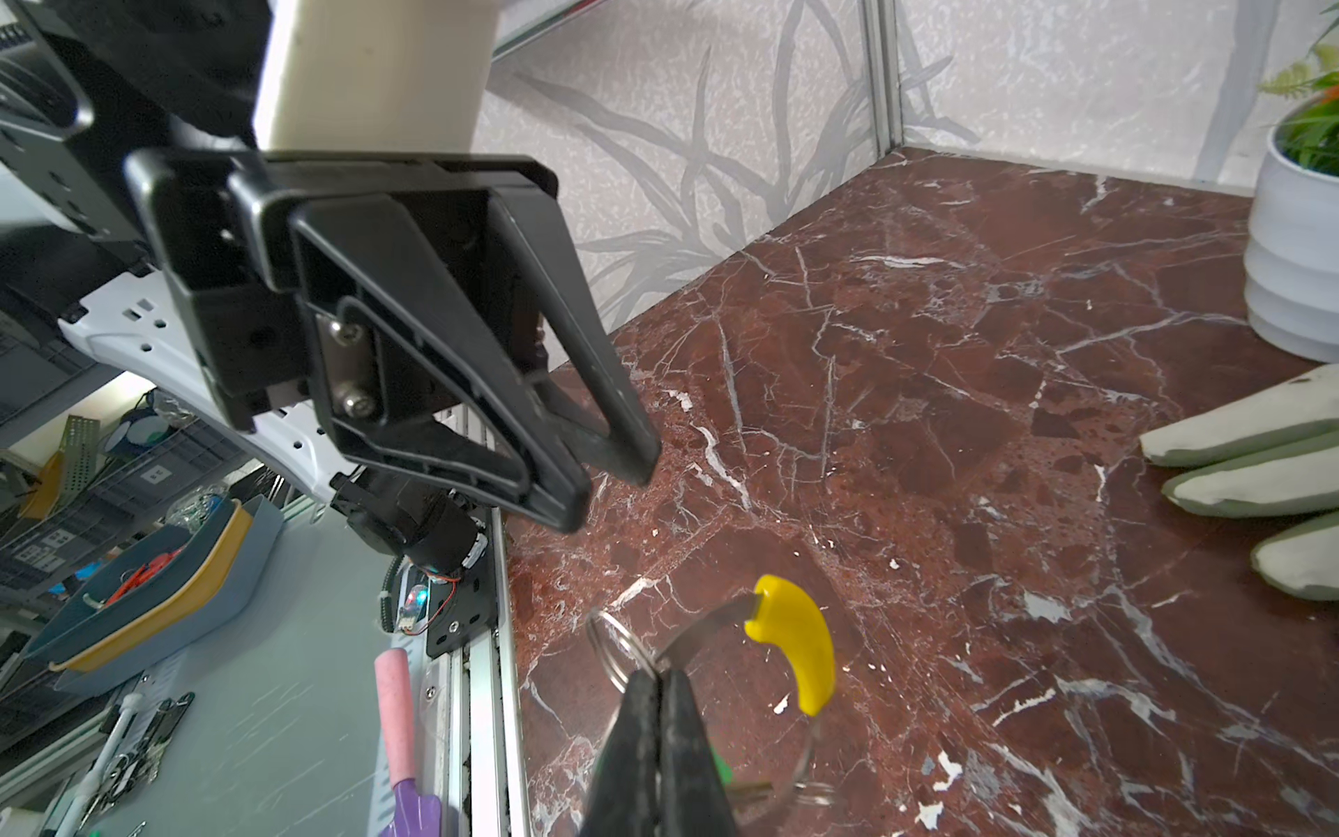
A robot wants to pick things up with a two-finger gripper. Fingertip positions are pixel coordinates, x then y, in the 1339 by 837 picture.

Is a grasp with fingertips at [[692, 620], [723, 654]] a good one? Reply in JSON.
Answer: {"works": true}

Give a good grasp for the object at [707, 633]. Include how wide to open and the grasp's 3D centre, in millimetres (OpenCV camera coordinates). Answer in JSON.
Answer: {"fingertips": [[700, 611], [732, 649]], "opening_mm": 36, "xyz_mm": [45, 137, 334]}

